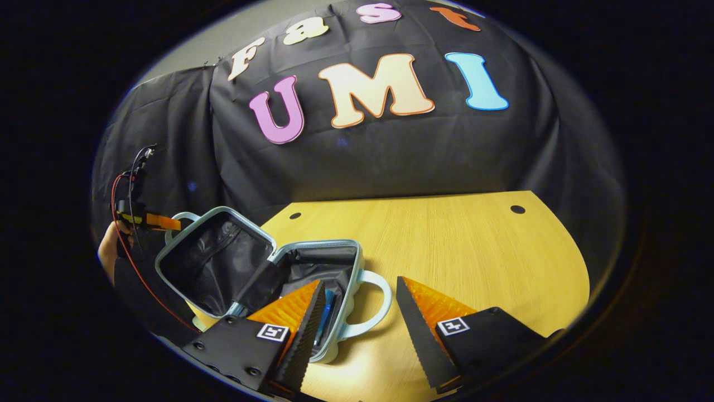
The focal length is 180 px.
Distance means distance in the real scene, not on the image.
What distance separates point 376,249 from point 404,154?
0.387m

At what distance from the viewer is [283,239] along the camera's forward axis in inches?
22.77

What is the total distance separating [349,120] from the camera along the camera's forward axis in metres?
0.575

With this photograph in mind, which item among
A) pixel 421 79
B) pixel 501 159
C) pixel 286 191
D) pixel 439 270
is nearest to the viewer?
pixel 439 270

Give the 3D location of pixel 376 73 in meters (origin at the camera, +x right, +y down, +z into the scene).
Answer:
(0.070, -0.532, 0.470)

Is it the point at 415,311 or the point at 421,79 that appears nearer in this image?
the point at 415,311

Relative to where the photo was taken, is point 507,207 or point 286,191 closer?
point 507,207

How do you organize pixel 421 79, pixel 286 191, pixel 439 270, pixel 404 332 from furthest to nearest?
1. pixel 286 191
2. pixel 421 79
3. pixel 439 270
4. pixel 404 332

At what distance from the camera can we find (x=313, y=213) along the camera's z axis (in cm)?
71.7

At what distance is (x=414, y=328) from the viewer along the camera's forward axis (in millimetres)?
83

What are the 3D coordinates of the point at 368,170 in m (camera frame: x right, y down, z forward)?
(0.047, -0.152, 0.664)

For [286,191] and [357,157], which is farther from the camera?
[286,191]

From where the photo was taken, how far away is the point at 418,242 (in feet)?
1.487

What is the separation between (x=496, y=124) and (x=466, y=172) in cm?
25.8

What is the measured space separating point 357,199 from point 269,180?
435 millimetres

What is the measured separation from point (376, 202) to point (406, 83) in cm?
53.4

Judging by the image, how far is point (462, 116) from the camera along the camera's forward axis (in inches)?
18.77

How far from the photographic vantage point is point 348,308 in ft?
0.879

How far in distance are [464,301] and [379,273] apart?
210mm

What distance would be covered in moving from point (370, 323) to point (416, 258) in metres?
0.224

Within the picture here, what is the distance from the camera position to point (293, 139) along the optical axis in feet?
2.119

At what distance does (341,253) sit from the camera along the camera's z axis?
1.296ft

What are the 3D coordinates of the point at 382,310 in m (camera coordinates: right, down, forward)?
(0.042, 0.193, 0.246)
